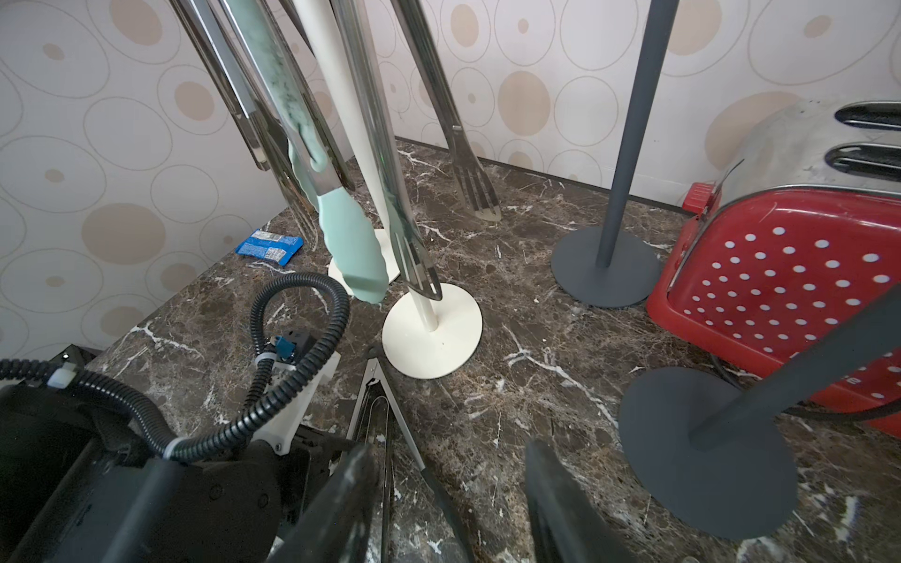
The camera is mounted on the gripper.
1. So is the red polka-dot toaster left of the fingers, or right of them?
Easy: right.
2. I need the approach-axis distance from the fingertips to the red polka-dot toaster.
Something like 16 centimeters.
